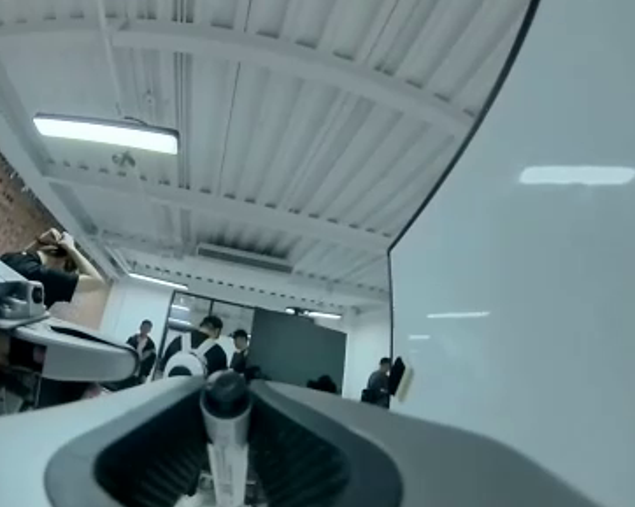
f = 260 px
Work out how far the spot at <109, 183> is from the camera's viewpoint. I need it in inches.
It's about 89.5 in away.
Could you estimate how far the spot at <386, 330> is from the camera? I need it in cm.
About 513.7 cm.
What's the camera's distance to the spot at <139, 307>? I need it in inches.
Around 158.3 in.
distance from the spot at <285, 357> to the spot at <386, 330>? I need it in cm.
Close to 345.0 cm.
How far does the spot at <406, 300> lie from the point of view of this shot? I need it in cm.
85.7 cm.
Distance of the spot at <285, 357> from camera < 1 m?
no
